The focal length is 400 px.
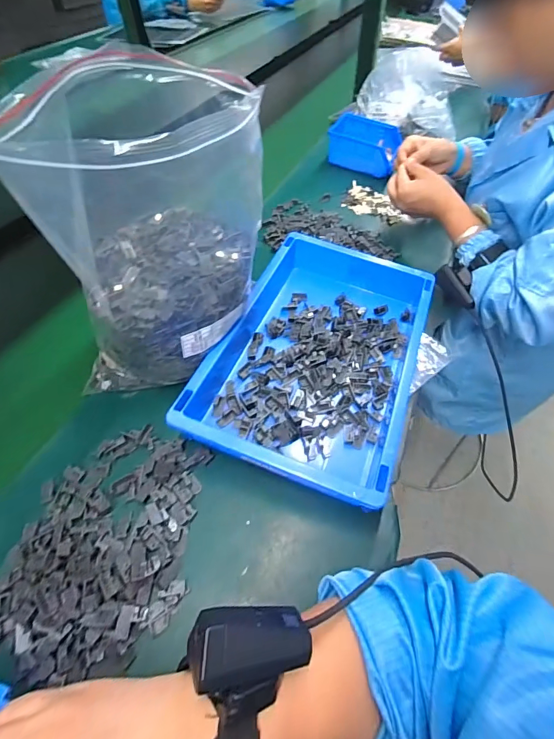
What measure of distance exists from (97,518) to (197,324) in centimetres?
19.2

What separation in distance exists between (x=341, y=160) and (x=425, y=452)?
85.7 cm

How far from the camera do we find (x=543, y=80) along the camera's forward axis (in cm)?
40.0

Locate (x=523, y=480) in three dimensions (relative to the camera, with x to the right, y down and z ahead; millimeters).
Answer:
(705, 303, 1114)

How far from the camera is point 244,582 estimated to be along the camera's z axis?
38.5cm

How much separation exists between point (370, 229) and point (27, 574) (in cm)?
59.8

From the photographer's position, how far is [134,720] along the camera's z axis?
255 millimetres

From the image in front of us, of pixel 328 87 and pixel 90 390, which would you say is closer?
pixel 90 390

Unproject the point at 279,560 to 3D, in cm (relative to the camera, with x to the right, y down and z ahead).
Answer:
(0.7, 16.5, 39.3)

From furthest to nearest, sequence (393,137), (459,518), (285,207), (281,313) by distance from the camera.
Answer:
(459,518)
(393,137)
(285,207)
(281,313)

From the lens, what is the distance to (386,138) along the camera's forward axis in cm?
75.2

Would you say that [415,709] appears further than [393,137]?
No

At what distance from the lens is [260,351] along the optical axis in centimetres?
48.4

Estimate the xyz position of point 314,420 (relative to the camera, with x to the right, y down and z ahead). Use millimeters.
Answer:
(44, 49, 436)

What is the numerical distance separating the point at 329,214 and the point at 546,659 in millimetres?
617

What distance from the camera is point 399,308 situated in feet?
1.73

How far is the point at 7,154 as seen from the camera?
0.25 metres

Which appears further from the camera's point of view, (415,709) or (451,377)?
(451,377)

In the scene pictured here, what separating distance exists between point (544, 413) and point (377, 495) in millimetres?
1157

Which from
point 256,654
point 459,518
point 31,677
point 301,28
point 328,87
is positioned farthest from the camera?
point 301,28

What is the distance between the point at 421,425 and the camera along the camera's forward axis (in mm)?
1184

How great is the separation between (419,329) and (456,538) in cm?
83.6

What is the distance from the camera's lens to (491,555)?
1.04 meters
